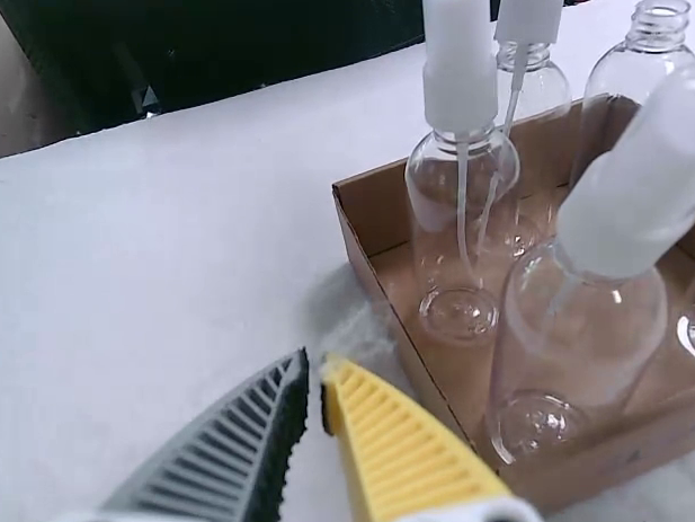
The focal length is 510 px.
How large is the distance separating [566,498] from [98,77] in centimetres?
142.9

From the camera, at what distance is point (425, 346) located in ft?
0.739

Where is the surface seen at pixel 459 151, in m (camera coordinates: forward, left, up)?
(0.166, -0.036, 0.036)

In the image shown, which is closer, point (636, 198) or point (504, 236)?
point (636, 198)

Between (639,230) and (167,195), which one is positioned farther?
(167,195)

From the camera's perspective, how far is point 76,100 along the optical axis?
128.5 cm

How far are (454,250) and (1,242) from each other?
29.4cm

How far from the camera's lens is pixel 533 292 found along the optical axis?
0.426 ft

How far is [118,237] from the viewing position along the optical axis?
1.015ft

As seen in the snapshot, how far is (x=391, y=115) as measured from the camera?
13.52 inches

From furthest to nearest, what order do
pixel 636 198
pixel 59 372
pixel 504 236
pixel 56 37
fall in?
pixel 56 37
pixel 59 372
pixel 504 236
pixel 636 198

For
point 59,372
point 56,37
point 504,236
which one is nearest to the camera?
point 504,236

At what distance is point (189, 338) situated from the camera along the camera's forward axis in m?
0.248

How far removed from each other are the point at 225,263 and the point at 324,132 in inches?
4.79

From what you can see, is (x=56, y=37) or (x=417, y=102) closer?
(x=417, y=102)

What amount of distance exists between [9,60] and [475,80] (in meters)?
1.301

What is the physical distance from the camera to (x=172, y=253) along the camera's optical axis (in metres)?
0.291

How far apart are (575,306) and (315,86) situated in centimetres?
31.2

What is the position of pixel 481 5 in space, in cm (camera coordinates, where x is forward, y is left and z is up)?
(13.7, -3.6, 6.8)

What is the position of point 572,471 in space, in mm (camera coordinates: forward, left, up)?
(146, -65, -60)

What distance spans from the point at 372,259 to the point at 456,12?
144 mm

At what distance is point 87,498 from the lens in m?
0.204

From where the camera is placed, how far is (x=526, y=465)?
0.438 ft
